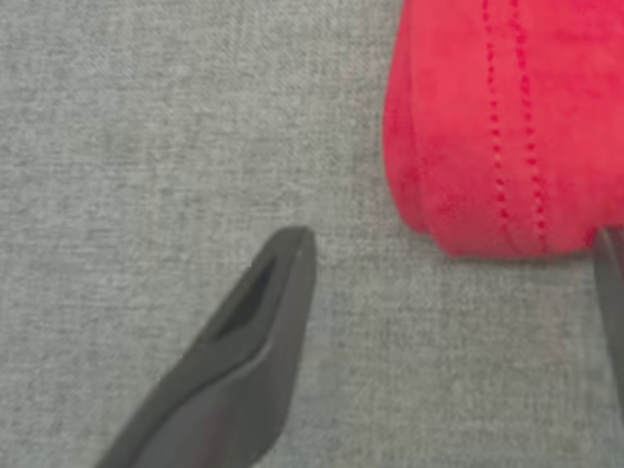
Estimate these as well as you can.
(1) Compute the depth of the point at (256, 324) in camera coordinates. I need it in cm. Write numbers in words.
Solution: Nine centimetres
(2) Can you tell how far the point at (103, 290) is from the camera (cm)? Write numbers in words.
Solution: Fourteen centimetres
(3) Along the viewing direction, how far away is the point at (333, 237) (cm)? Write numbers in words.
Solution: Thirteen centimetres
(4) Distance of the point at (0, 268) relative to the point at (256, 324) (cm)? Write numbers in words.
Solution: Eight centimetres
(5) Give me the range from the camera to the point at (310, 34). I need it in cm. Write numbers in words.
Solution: Fourteen centimetres
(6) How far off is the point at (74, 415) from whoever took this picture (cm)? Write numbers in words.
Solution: Fourteen centimetres
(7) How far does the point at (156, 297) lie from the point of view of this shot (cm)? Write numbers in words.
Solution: Fourteen centimetres
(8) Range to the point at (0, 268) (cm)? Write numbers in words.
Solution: Fifteen centimetres
